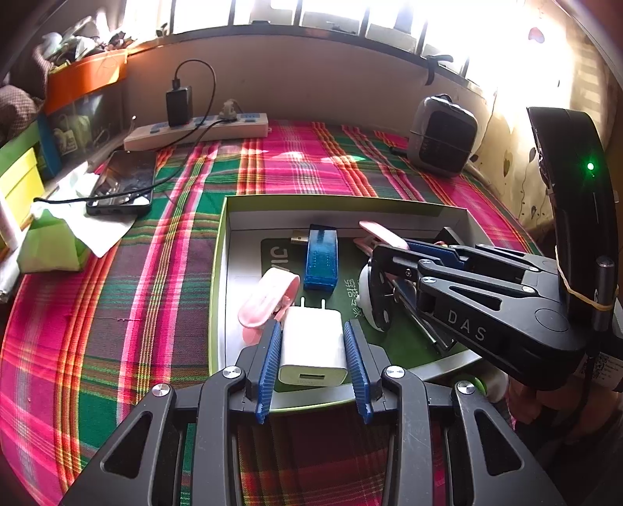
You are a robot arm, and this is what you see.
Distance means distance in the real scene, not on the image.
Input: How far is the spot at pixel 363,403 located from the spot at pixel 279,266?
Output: Approximately 5 in.
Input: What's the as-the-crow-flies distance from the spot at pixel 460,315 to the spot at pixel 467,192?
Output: 15 in or so.
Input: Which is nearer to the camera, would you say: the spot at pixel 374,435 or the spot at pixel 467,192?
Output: The spot at pixel 374,435 is nearer.
